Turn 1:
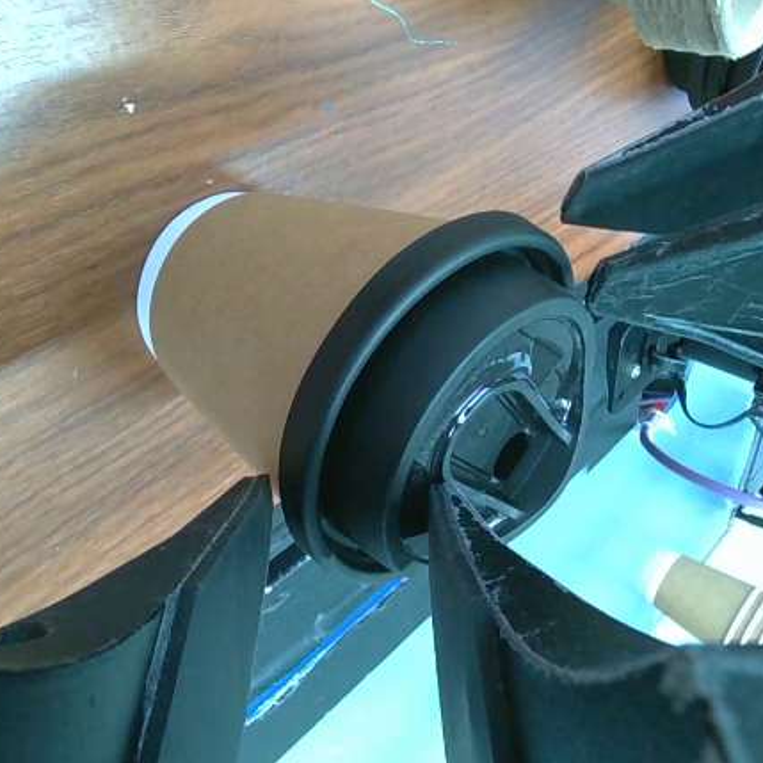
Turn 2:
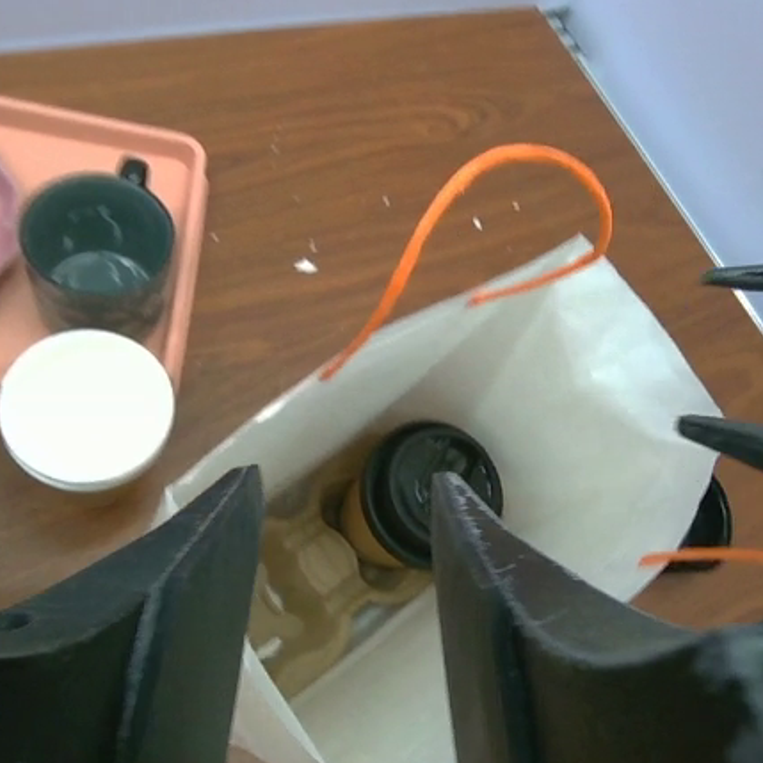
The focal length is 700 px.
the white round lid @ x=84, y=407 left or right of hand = left
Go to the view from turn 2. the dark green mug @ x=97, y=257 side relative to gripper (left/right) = left
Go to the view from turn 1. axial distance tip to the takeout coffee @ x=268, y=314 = 2.7 cm
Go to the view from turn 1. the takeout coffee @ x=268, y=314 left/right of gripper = left
